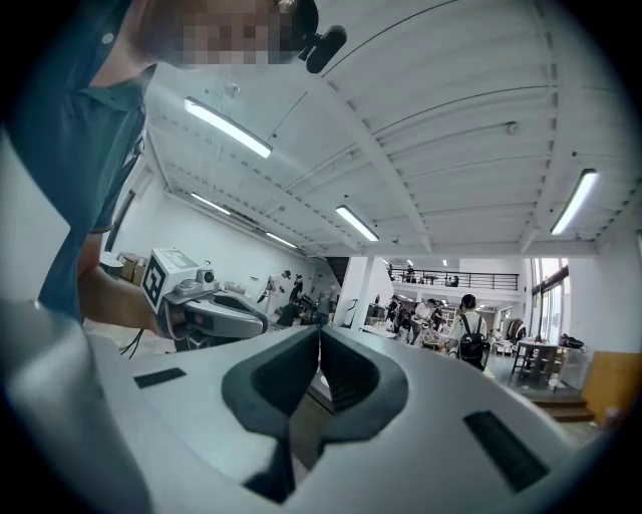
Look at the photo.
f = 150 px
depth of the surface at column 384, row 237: 336.4 cm
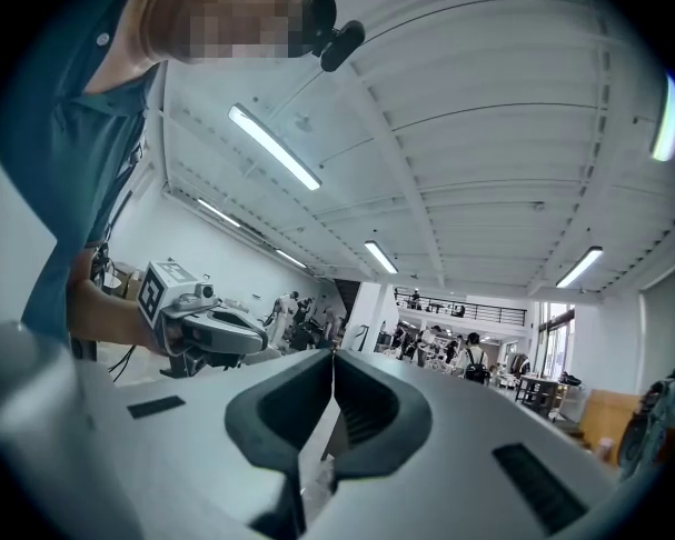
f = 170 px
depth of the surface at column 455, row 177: 132.1 cm
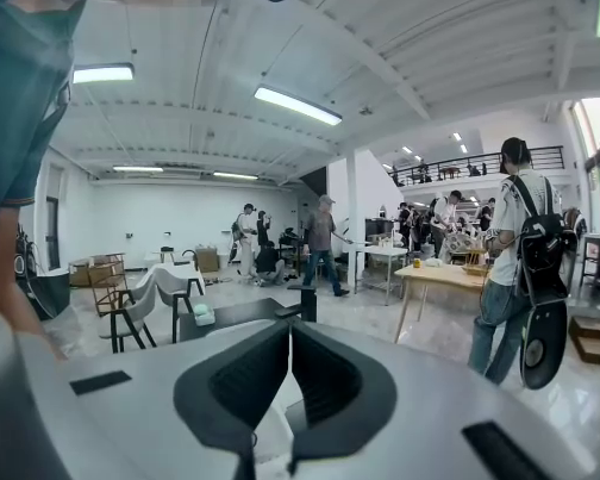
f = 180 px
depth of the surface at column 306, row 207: 536.9 cm
